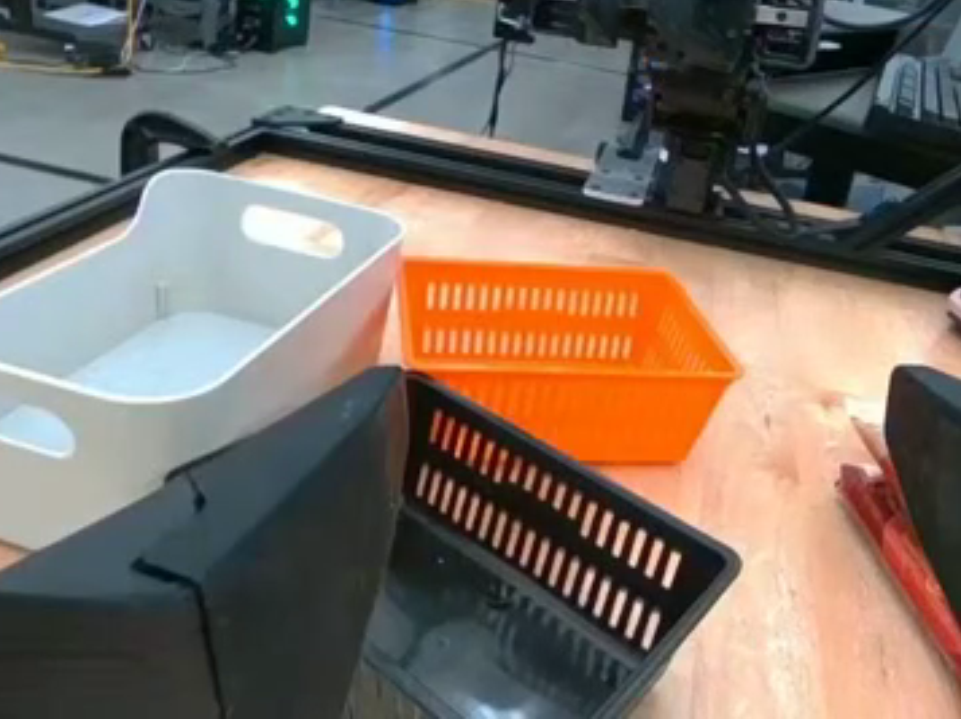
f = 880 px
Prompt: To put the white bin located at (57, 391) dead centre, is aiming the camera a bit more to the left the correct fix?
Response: yes

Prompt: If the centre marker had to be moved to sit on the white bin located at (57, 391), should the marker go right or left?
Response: left

